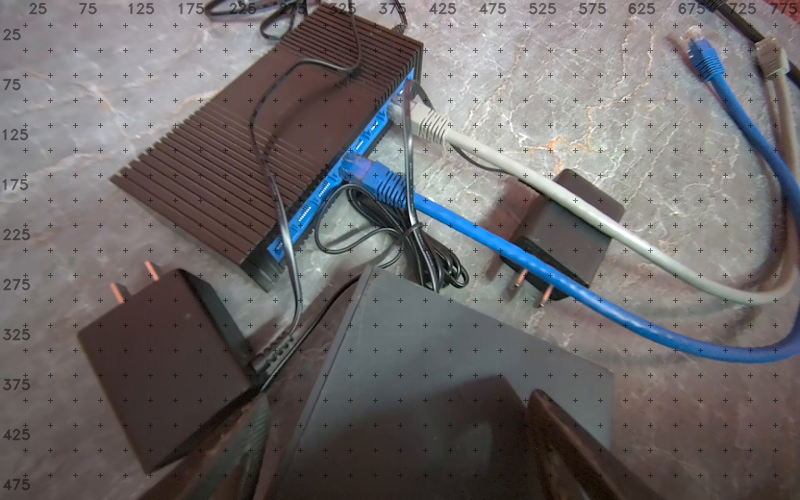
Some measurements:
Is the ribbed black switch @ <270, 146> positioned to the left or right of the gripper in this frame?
Left
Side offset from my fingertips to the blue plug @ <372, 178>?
1.0 cm left
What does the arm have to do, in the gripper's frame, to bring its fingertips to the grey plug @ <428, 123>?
1.8 cm right / 7.6 cm up / 9.3 cm forward
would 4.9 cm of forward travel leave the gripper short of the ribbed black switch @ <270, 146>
Yes
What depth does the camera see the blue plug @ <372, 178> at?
Approximately 12.7 cm
